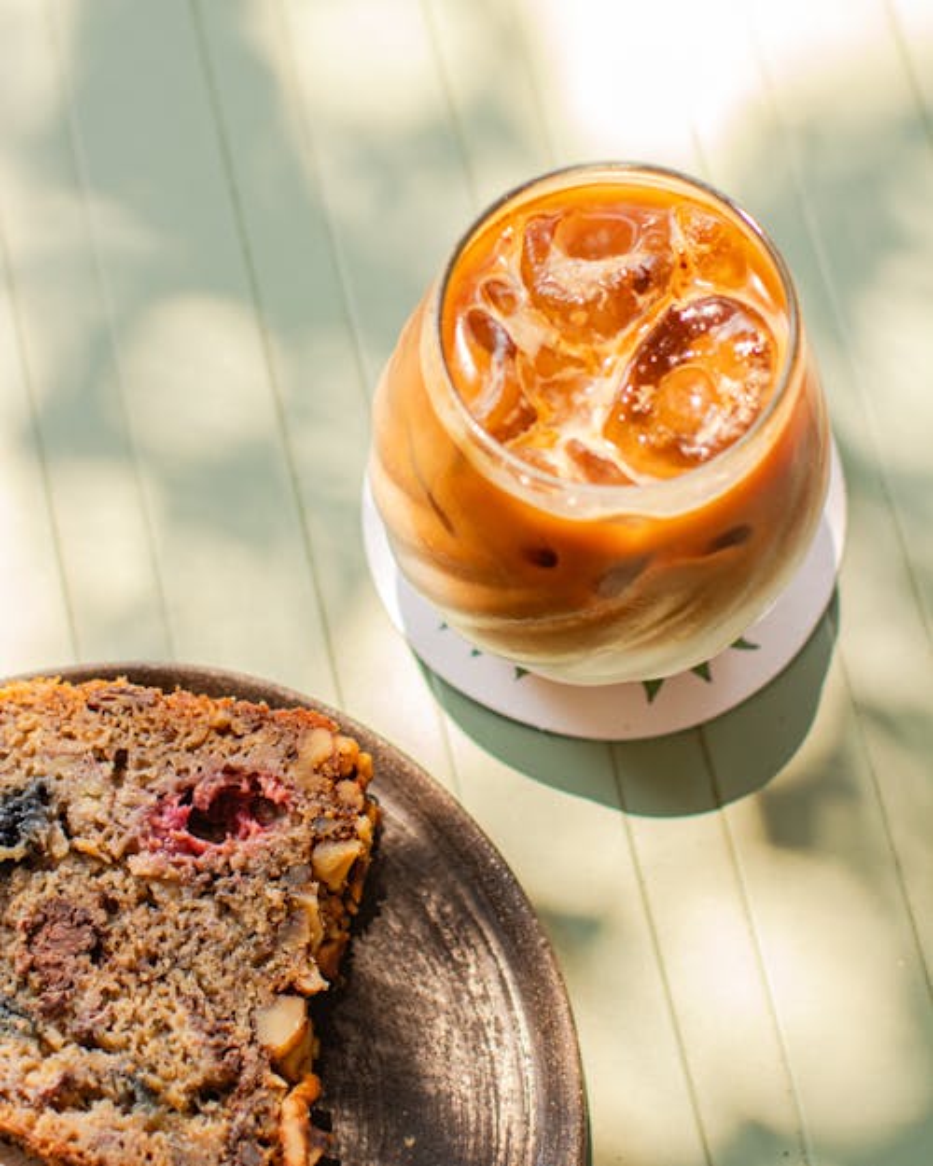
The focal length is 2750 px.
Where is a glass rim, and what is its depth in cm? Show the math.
Pixel: (650, 485)
Edge pixels: (605, 161), (650, 508)
Size in the image = √((650 - 605)² + (508 - 161)²) = 350 px
True size ≈ 6.4 cm
Distance = focal length × true size / size in the image = 2750 × 6.4 / 350 = 50.3 cm
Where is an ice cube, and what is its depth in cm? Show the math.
Pixel: (693, 387)
Edge pixels: (629, 465), (752, 308)
Size in the image = √((752 - 629)² + (465 - 308)²) = 199 px
True size ≈ 3.7 cm
Distance = focal length × true size / size in the image = 2750 × 3.7 / 199 = 51.1 cm
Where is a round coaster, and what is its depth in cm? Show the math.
Pixel: (635, 694)
Edge pixels: (426, 661), (810, 631)
Size in the image = √((810 - 426)² + (661 - 631)²) = 385 px
True size ≈ 8.6 cm
Distance = focal length × true size / size in the image = 2750 × 8.6 / 385 = 61.4 cm
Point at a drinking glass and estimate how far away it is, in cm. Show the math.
Pixel: (601, 430)
Edge pixels: (571, 680), (639, 165)
Size in the image = √((639 - 571)² + (680 - 165)²) = 519 px
True size ≈ 9.8 cm
Distance = focal length × true size / size in the image = 2750 × 9.8 / 519 = 51.9 cm
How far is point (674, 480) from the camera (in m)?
0.498
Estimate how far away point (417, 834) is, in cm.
59.7
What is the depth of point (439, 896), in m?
0.595
